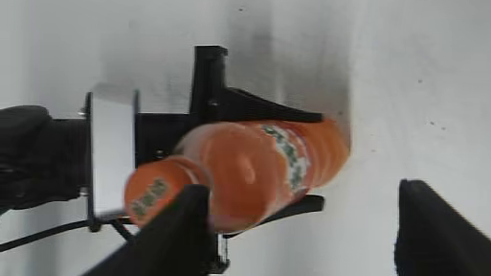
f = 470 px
Operator: Is the bottle @ <259, 168> less than 3 in from the gripper's fingertips? Answer yes or no.
Robot: no
